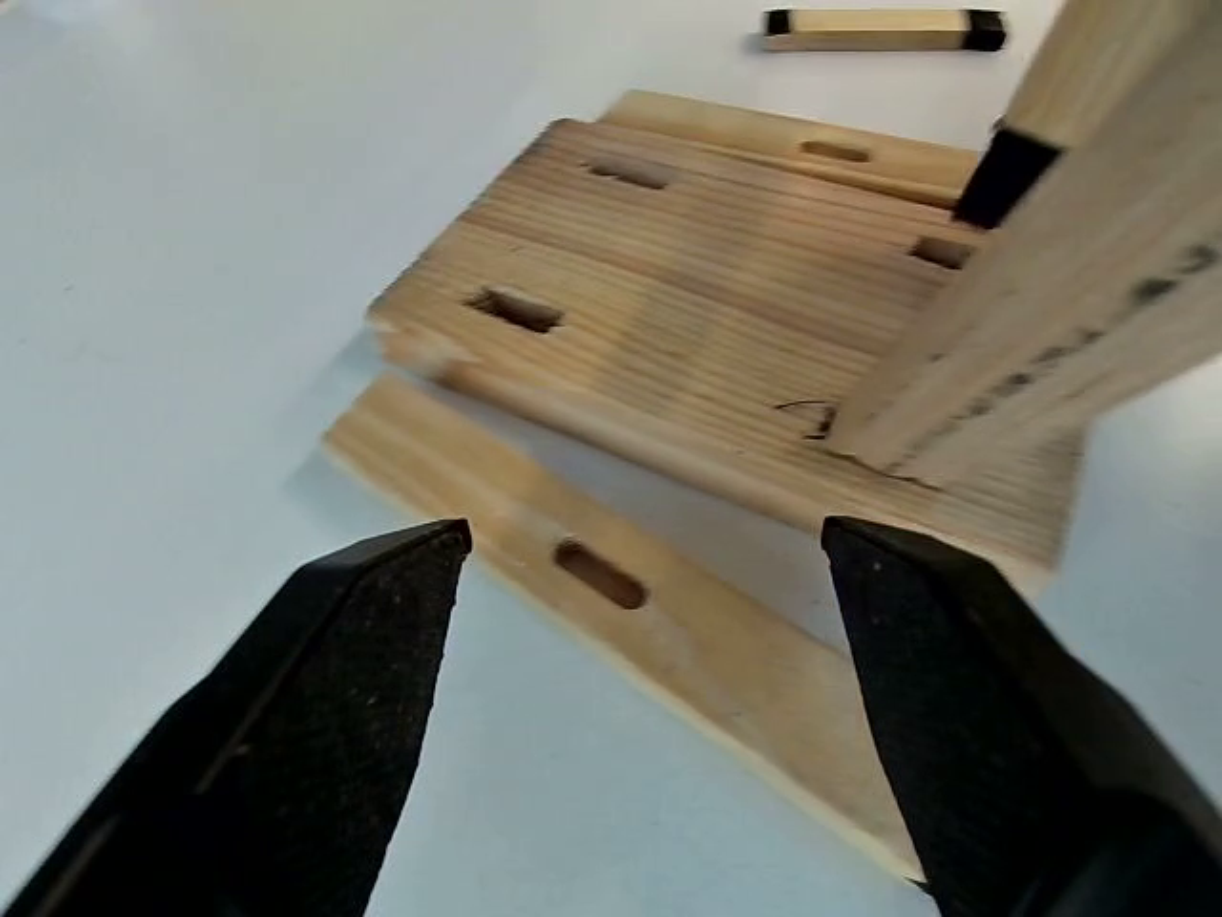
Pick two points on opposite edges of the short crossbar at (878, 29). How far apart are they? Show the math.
True size: about 12.5 cm
Endpoints: (762, 29), (1005, 29)
Apparent size = 1005 - 762 = 243 px
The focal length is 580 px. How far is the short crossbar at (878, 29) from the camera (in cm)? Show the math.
Distance from the camera = focal length * true size / apparent size = 580 * 12.5 / 243 = 29.8 cm
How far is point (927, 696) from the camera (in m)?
0.068
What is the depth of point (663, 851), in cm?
13.6
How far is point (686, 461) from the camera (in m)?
0.173
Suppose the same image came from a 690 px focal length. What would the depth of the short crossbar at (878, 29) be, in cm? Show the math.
Distance from the camera = focal length * true size / apparent size = 690 * 12.5 / 243 = 35.5 cm
